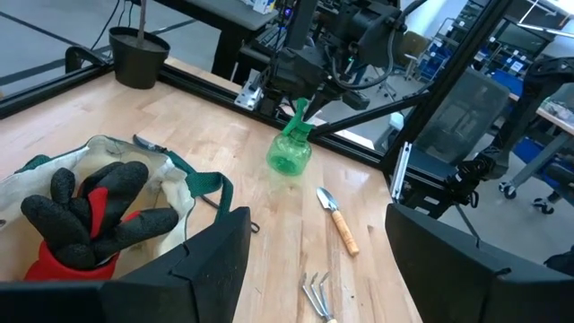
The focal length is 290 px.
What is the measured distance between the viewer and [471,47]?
24.77 inches

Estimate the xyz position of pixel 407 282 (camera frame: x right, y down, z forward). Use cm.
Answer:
(3.7, 3.7, 9.1)

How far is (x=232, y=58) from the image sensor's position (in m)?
1.044

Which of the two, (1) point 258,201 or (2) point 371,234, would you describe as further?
(2) point 371,234

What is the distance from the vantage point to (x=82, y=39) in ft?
8.728

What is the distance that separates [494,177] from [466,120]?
1886mm

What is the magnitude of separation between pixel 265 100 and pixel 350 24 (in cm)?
36.1

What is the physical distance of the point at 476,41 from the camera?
24.46 inches

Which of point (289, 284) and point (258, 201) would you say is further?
point (258, 201)

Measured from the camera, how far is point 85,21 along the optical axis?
9.902 feet

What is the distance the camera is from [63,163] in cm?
23.5

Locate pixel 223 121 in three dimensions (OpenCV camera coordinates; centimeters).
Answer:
(-15.6, -10.3, 69.4)

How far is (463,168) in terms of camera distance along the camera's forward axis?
0.837 meters

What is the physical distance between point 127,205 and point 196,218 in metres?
0.192

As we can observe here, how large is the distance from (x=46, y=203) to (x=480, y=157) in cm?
91.9

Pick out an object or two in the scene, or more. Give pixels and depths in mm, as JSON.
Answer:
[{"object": "red-black glove", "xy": [90, 215], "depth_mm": 229}]

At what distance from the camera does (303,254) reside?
457 millimetres

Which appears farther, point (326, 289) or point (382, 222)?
point (382, 222)
